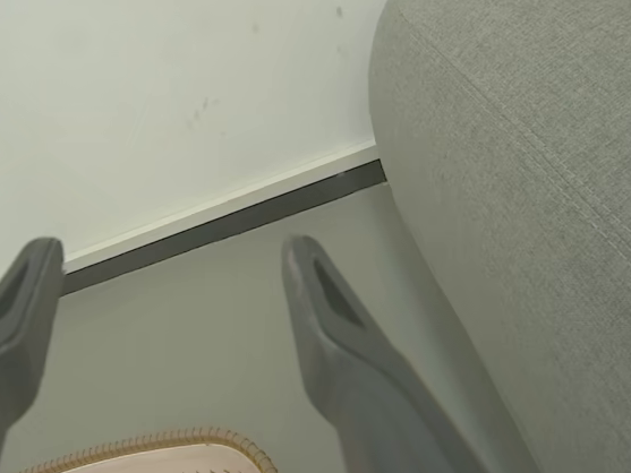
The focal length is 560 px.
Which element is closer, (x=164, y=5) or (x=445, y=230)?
(x=445, y=230)

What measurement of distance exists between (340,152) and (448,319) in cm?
26.2

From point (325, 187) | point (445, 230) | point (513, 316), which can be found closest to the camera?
point (513, 316)

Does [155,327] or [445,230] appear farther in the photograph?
[155,327]

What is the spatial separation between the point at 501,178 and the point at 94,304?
2.155 feet

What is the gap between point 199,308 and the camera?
0.744m

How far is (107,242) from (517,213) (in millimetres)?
616

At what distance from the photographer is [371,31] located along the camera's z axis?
0.664 metres

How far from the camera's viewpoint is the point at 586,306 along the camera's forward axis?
27.5cm

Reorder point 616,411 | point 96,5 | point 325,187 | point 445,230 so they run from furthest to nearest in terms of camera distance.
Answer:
1. point 325,187
2. point 96,5
3. point 445,230
4. point 616,411

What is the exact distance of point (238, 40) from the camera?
0.634m

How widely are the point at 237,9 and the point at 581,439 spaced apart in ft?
1.719

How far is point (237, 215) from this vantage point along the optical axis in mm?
795

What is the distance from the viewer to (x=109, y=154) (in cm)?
68.9

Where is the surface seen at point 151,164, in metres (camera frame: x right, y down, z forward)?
(-0.219, -0.098, 0.714)

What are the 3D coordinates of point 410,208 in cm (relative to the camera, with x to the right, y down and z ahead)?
(8.2, -2.5, 51.7)

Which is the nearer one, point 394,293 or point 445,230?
point 445,230

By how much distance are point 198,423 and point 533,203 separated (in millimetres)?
461

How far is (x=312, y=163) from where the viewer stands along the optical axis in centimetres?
76.1

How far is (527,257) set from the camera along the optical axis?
31.1cm

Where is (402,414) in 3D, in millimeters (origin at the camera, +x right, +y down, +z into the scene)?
(11, 24, 77)

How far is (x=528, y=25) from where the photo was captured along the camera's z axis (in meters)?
0.351

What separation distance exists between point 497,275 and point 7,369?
0.303 metres
